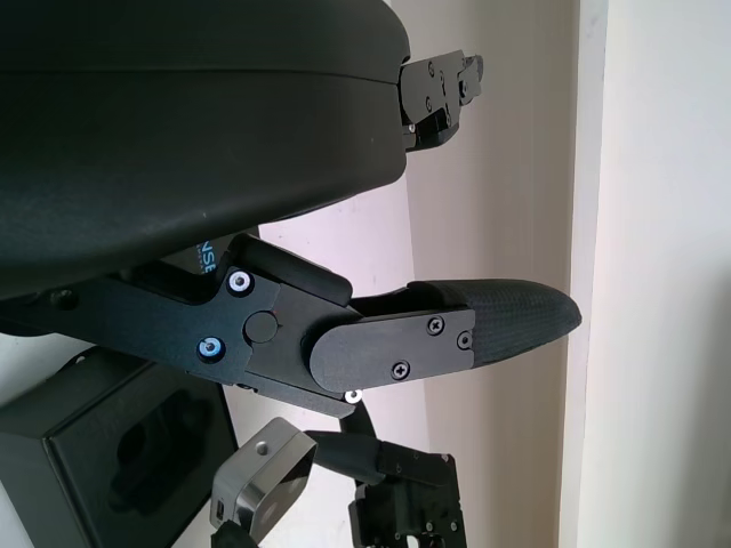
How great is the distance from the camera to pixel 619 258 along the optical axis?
47.6 centimetres

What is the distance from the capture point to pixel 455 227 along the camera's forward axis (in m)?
0.50

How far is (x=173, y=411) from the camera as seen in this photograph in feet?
0.60

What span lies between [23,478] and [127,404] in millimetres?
37

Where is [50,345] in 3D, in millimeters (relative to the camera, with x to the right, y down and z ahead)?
(-127, 31, 179)

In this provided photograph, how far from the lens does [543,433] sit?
551 mm

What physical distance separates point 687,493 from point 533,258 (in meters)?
0.37

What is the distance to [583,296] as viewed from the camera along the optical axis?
45.2cm

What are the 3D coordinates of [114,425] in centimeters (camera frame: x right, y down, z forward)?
(-8.9, 5.5, 15.8)

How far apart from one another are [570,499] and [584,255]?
12.57 inches

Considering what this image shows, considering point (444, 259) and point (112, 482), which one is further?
point (444, 259)

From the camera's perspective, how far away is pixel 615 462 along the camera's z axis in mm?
562

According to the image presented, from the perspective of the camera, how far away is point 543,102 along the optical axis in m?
0.43

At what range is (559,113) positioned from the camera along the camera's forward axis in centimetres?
42.7

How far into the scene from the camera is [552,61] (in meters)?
0.41

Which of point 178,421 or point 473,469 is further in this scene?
point 473,469

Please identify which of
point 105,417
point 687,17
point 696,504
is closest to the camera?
point 105,417

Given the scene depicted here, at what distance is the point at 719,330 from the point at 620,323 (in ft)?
0.31

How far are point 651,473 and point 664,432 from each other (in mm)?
64

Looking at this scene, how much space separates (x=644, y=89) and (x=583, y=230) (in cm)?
14.2

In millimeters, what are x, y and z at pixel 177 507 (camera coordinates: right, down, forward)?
(-77, 98, 183)

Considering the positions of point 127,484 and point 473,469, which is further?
point 473,469

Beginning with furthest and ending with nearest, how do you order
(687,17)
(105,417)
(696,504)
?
(696,504) > (687,17) > (105,417)
